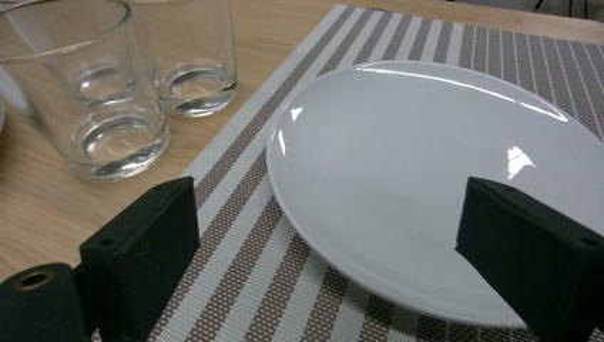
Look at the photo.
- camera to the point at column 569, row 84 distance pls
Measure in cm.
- 26.2 cm
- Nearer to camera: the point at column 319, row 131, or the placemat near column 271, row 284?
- The placemat near column 271, row 284
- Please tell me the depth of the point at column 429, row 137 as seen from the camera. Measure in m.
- 0.211 m
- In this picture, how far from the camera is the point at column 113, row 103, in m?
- 0.159 m
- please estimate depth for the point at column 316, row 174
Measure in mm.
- 187 mm
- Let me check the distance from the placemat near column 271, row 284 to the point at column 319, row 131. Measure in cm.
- 10.7 cm
